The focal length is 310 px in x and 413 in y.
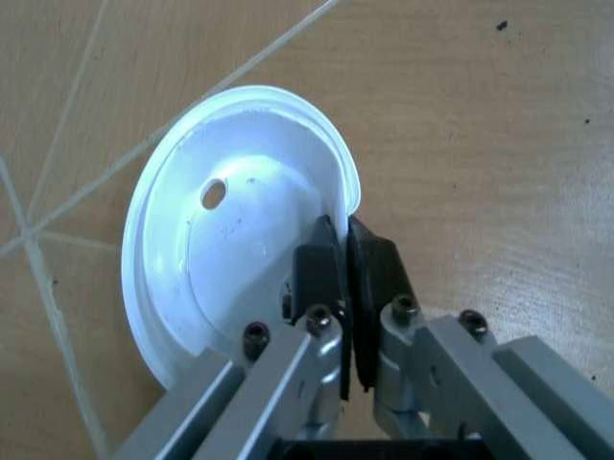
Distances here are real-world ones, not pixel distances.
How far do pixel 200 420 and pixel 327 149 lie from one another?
104 millimetres

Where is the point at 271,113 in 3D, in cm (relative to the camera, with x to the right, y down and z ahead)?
(-1.5, -4.2, 14.8)

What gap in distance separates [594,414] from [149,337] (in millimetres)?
151

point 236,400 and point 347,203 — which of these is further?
point 347,203

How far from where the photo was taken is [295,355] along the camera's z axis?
0.250ft

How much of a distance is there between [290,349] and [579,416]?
6.1 centimetres

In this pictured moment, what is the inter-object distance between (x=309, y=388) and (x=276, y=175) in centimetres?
9.1

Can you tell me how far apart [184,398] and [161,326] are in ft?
0.274

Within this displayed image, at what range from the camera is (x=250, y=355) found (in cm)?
8.2

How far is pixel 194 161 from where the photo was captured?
15.2 centimetres

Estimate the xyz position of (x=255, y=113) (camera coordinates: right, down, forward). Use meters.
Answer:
(-0.023, -0.043, 0.149)

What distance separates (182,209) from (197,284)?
1.14 inches

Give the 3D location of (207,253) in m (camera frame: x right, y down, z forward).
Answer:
(-0.048, 0.008, 0.156)

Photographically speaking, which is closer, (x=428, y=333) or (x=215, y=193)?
(x=428, y=333)

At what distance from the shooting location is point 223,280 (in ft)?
0.507

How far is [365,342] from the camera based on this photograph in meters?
0.097

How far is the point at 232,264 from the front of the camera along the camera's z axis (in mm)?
155

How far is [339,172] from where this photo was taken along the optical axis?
0.145m

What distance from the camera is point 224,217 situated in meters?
0.157

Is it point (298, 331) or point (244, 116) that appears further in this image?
point (244, 116)

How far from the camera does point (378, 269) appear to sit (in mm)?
106
